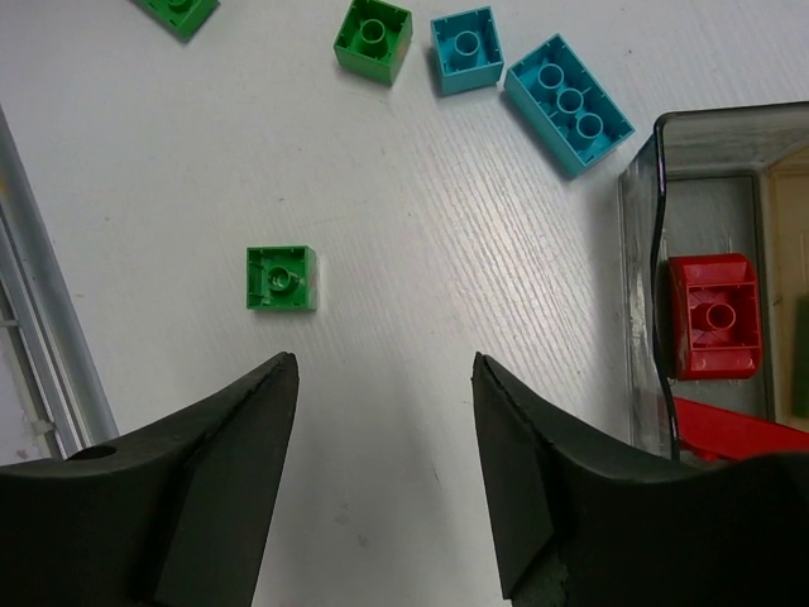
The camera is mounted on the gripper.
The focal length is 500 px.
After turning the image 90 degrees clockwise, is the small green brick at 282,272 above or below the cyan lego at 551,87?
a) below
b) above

b)

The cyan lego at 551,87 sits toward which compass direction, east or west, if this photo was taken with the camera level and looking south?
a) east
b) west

b)

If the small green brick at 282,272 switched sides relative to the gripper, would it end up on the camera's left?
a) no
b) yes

a)

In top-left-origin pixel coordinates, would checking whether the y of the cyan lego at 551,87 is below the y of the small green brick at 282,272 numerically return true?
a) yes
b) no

a)

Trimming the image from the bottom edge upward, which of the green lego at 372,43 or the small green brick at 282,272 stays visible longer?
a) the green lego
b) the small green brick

a)

